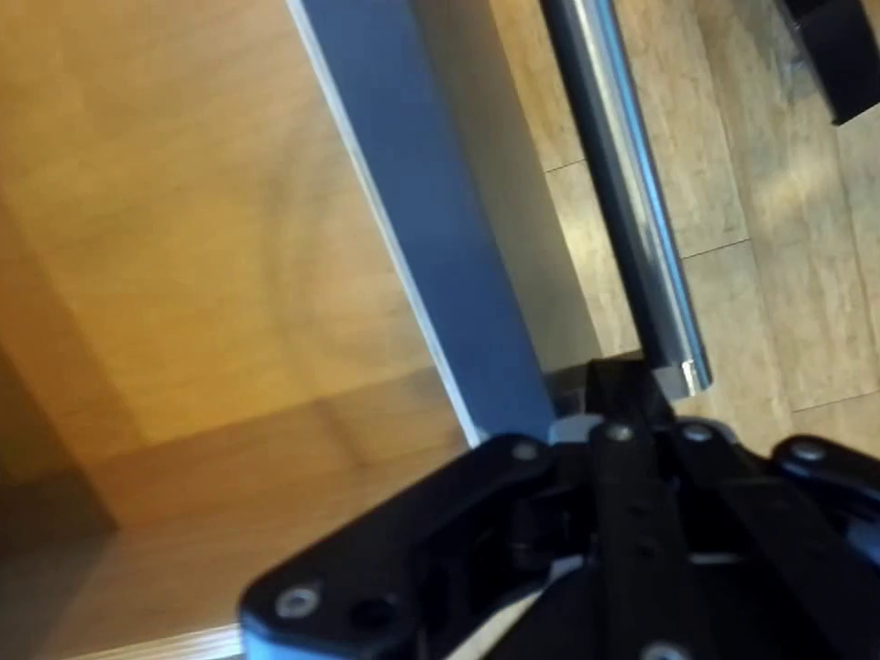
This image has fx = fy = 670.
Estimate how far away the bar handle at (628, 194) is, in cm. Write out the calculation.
Real size ≈ 1.4 cm
Endpoints: (599, 203), (660, 186)
Size in pixels = √((660 − 599)² + (203 − 186)²) = 63 px
Distance = focal length × real size ÷ size in pixels = 670 × 1.4 ÷ 63 = 14.9 cm
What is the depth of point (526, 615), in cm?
8.8
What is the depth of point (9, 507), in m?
0.316
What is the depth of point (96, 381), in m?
0.288
